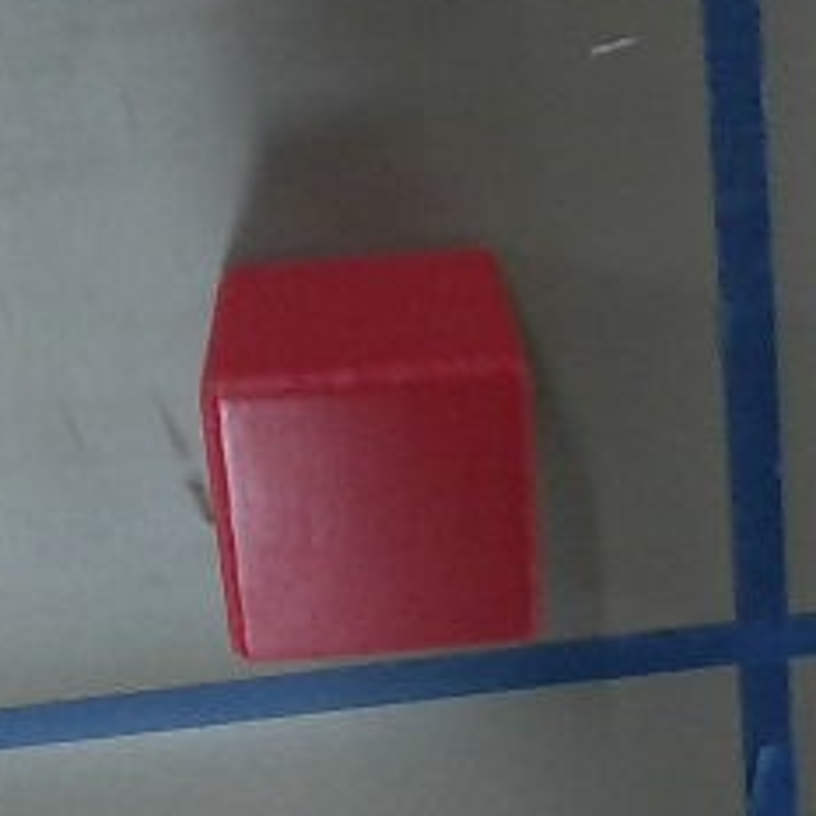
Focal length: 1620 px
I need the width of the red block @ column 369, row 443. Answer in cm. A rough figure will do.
5
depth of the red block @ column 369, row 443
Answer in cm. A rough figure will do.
25
